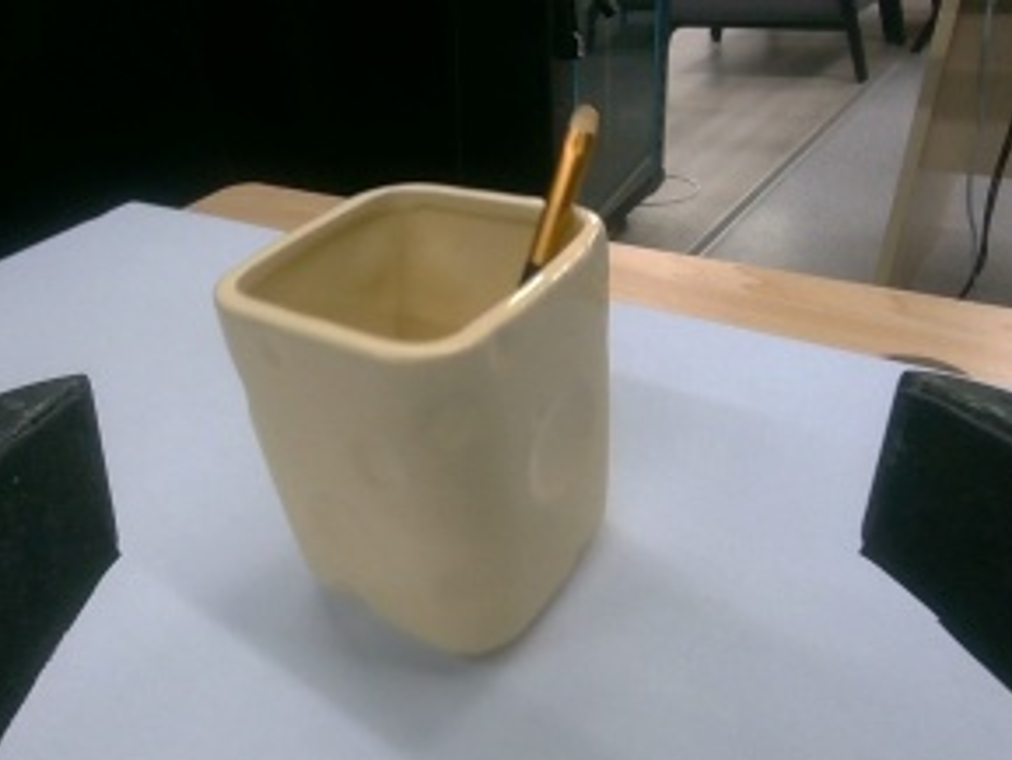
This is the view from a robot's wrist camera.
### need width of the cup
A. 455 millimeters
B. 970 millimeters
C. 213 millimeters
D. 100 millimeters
D

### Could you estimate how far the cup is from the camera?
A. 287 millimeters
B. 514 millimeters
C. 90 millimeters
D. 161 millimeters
D

